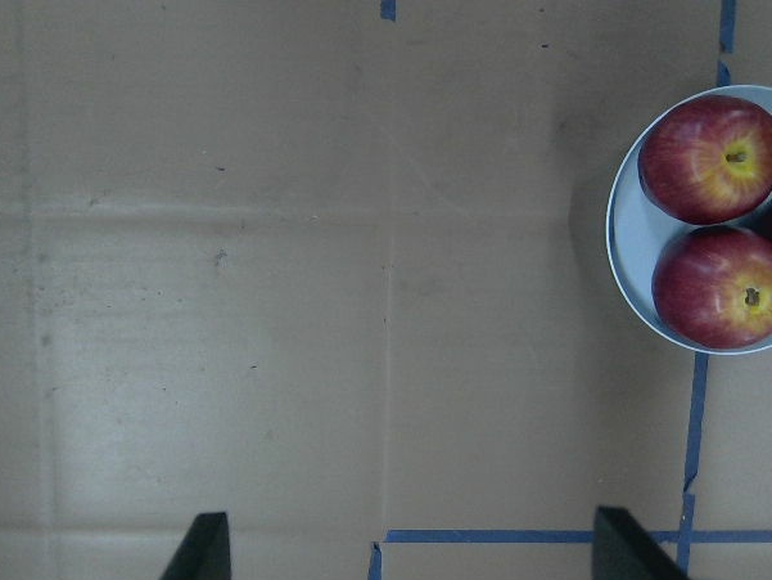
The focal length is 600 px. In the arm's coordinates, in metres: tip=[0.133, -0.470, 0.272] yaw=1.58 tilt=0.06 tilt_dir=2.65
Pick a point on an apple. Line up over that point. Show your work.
Apple: at (704, 157)
Spot straight below the gripper: (373, 370)
Offset right in the picture ≈ 0.196 m
Offset up in the picture ≈ 0.134 m
Picture right, in the arm's axes = (cos(yaw), sin(yaw)) = (cos(1.58), sin(1.58)) = (-0.009, 1.000)
Picture up, in the arm's axes = (-sin(yaw), cos(yaw)) = (-1.000, -0.009)
Move = offset right · picture right + offset up · picture up = 0.196 · (-0.009, 1.000) + 0.134 · (-1.000, -0.009) = (-0.136, 0.195) m
Goal = tip + move = (0.133, -0.470) + (-0.136, 0.195) = (-0.003, -0.275) m
Length of the move = √((-0.136)² + 0.195²) = 0.238 m
Lined up to begin with (within 0.02 m)? 0.238 ≥ 0.02, so no
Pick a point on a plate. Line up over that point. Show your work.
Plate: at (639, 228)
Spot straight below the gripper: (373, 370)
Offset right in the picture ≈ 0.188 m
Offset up in the picture ≈ 0.097 m
Picture right, in the arm's axes = (cos(yaw), sin(yaw)) = (cos(1.58), sin(1.58)) = (-0.009, 1.000)
Picture up, in the arm's axes = (-sin(yaw), cos(yaw)) = (-1.000, -0.009)
Move = offset right · picture right + offset up · picture up = 0.188 · (-0.009, 1.000) + 0.097 · (-1.000, -0.009) = (-0.099, 0.187) m
Goal = tip + move = (0.133, -0.470) + (-0.099, 0.187) = (0.034, -0.283) m
Length of the move = √((-0.099)² + 0.187²) = 0.212 m
Lined up to begin with (within 0.02 m)? 0.212 ≥ 0.02, so no
